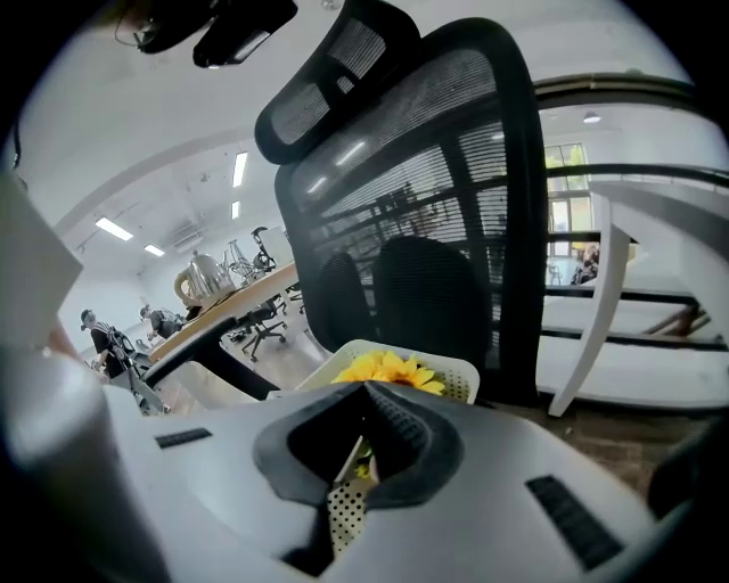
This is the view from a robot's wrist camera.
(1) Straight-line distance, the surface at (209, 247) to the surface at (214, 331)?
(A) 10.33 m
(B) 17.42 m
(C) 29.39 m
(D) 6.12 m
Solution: (D) 6.12 m
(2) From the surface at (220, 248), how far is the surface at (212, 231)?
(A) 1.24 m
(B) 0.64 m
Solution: (B) 0.64 m
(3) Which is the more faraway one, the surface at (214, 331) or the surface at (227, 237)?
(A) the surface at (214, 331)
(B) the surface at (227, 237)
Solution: (B) the surface at (227, 237)
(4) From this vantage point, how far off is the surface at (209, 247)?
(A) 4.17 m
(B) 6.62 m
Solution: (A) 4.17 m
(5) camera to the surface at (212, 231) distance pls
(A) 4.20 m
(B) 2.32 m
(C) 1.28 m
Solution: (A) 4.20 m
